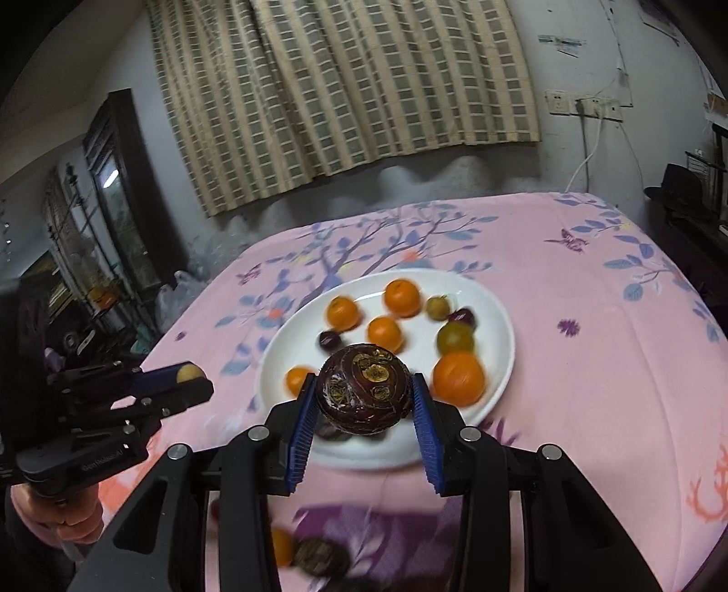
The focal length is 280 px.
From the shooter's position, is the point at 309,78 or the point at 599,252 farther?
the point at 309,78

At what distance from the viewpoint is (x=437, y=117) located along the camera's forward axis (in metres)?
0.741

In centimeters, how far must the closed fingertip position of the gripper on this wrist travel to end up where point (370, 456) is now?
9.7

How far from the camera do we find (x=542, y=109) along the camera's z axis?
63.5cm

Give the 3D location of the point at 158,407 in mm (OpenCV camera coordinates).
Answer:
(-121, 57, 123)

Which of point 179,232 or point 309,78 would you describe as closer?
point 309,78

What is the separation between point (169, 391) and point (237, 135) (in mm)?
1201

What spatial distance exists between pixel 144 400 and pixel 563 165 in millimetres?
1188

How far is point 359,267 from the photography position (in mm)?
446

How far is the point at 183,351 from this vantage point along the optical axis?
1.350 ft

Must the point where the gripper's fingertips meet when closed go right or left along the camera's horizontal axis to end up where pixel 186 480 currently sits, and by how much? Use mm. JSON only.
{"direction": "left", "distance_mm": 48}

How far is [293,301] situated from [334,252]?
0.135 meters

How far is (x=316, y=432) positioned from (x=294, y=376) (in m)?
0.061

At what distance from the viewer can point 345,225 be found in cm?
61.2

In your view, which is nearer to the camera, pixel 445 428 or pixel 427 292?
pixel 445 428

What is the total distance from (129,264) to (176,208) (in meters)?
0.543

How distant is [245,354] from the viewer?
1.196ft

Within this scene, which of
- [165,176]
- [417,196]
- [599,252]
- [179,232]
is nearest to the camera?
[599,252]

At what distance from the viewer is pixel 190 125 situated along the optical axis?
2.911ft

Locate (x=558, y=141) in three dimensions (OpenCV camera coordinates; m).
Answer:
(0.681, -0.597, 0.682)

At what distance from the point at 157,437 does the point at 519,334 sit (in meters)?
0.458

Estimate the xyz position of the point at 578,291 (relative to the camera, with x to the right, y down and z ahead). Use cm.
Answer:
(25.5, -2.3, 26.5)

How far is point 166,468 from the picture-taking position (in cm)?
5.3

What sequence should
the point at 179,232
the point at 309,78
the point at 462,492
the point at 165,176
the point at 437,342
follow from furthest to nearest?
the point at 179,232, the point at 165,176, the point at 309,78, the point at 437,342, the point at 462,492

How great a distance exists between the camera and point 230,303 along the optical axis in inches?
19.35

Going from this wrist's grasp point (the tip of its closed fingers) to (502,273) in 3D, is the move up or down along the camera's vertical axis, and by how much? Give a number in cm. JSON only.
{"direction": "up", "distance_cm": 8.5}

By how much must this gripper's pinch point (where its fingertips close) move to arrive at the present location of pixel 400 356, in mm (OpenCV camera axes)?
(34, 11, 153)
